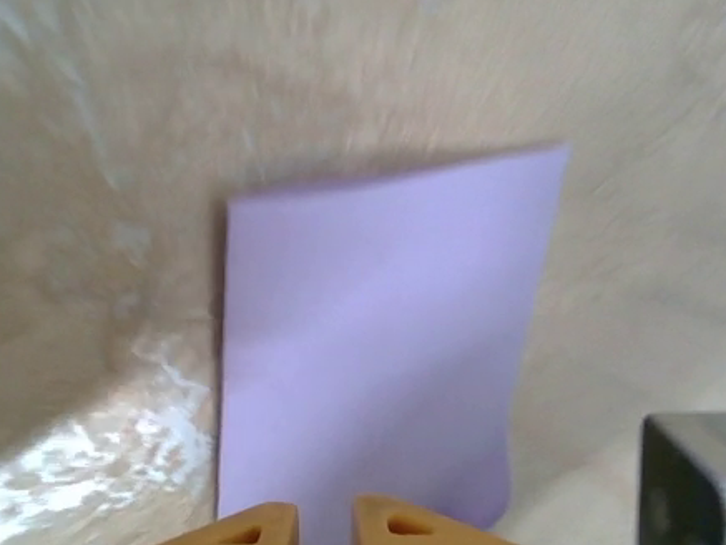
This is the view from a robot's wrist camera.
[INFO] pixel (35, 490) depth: 9.4 cm
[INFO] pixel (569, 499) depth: 25.7 cm
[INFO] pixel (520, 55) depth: 13.7 cm
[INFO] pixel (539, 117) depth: 15.0 cm
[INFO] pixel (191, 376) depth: 10.7 cm
